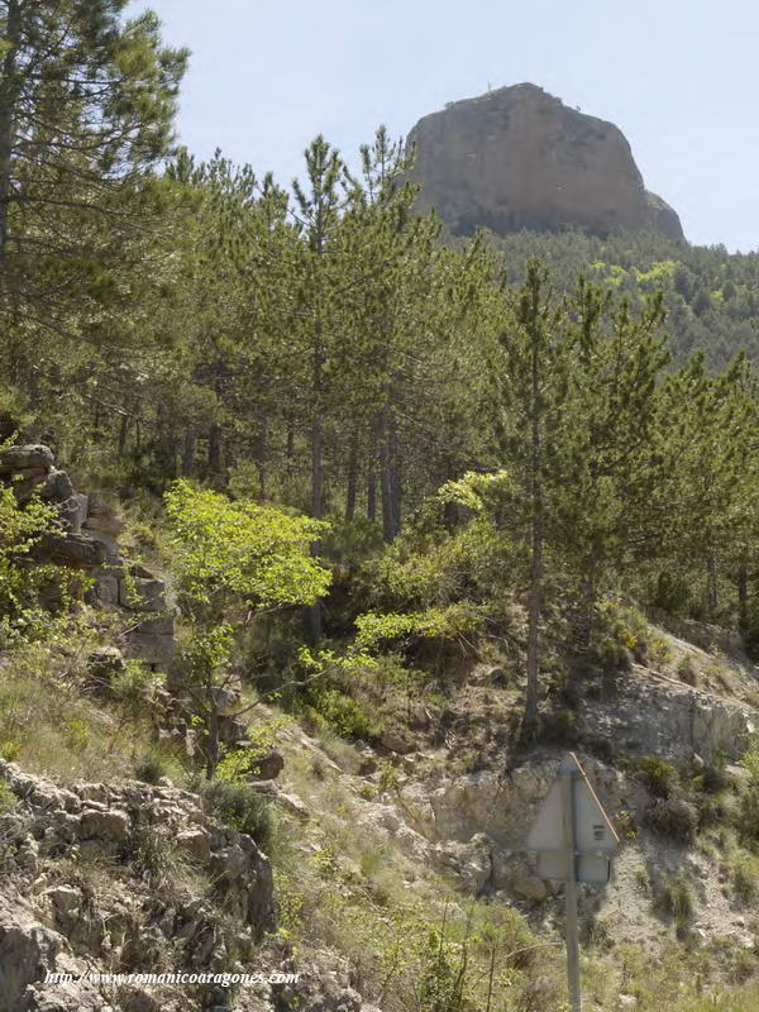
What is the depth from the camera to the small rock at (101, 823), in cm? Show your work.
Edges: (78, 824), (130, 827)
True size across the view: about 37.5 cm
Size in the image = sqrt((130 - 78)^2 + (827 - 824)^2) = 52 px
Focal length: about 890 px
Distance from the camera = focal length * true size / size in the image = 890 * 37.5 / 52 = 641.8 cm
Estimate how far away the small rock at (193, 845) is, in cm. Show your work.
Edges: (200, 827), (200, 863)
True size across the view: about 28.3 cm
Size in the image = 863 - 827 = 36 px
Distance from the camera = focal length * true size / size in the image = 890 * 28.3 / 36 = 699.6 cm
